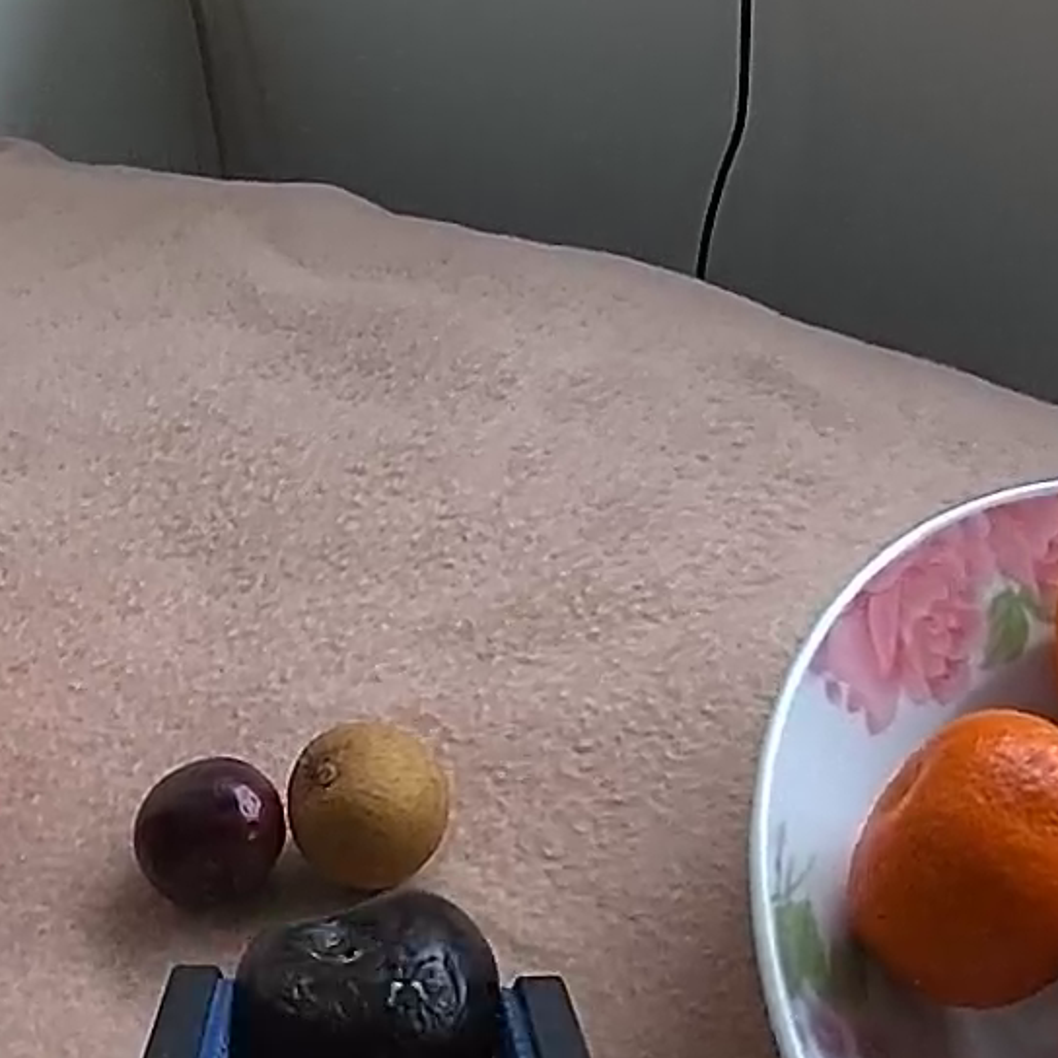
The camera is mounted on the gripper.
The purple fruit at pixel (211, 831) is roughly 1.0 in across.
Checking the flowered plate against the dark wrinkled fruit at pixel (370, 1045), the farther from the camera turns out to be the flowered plate.
The camera is separated from the brownish-green fruit at pixel (370, 802) by 7.0 in.
